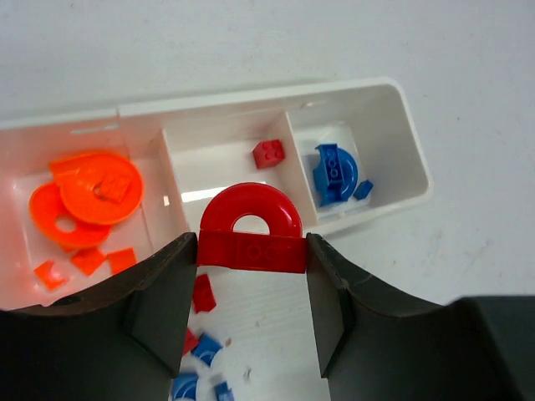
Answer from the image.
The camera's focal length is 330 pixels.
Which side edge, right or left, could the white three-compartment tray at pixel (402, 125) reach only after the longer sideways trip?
left
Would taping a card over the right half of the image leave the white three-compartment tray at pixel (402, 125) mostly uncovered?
no
